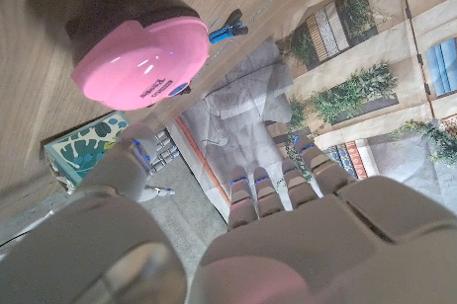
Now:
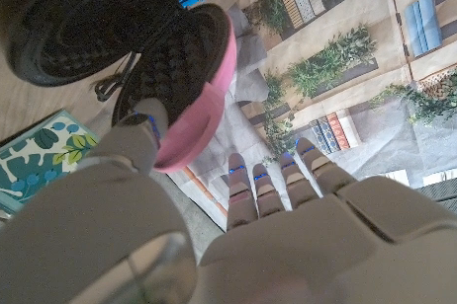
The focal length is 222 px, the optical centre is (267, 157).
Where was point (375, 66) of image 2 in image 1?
[395, 101]
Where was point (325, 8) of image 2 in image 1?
[349, 45]
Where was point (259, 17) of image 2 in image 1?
[289, 49]
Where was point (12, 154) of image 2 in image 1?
[79, 137]
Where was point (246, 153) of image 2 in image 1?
[268, 169]
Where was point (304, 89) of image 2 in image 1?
[325, 115]
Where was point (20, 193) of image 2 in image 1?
[78, 166]
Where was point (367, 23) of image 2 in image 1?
[389, 60]
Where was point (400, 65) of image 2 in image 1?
[420, 102]
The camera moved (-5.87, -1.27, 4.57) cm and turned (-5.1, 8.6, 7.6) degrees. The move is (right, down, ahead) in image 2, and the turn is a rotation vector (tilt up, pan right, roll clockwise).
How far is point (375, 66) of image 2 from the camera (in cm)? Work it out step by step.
Same point in image 1: (395, 101)
Lens distortion: small, but non-square pixels can throw off triangulation
Depth by eye ≈ 62.6 cm
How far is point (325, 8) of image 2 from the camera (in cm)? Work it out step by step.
Same point in image 1: (349, 45)
Lens distortion: small, but non-square pixels can throw off triangulation
Depth by eye ≈ 58.1 cm
